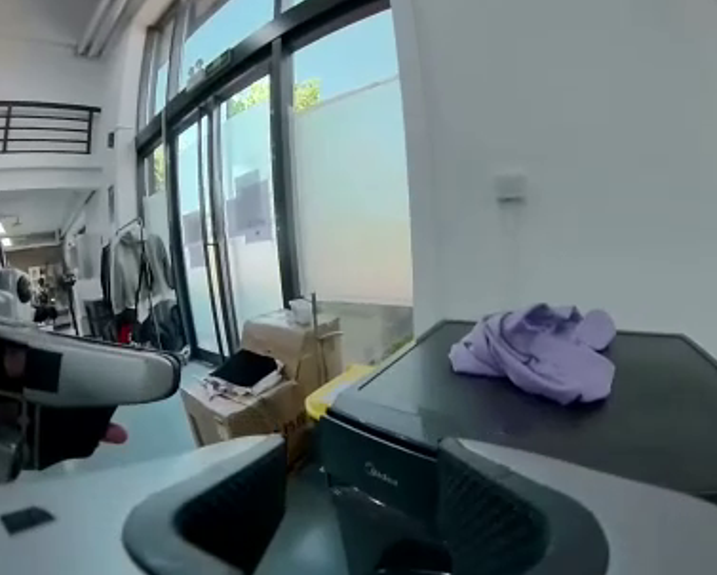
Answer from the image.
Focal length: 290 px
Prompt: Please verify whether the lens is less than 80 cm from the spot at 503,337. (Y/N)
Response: Y

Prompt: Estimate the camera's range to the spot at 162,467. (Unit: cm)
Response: 6.6 cm

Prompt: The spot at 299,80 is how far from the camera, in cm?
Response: 166.8 cm

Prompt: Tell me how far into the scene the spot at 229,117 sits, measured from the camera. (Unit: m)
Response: 2.048 m

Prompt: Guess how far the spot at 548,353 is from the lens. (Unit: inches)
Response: 13.3 in

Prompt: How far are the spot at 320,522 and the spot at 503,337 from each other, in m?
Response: 1.033 m

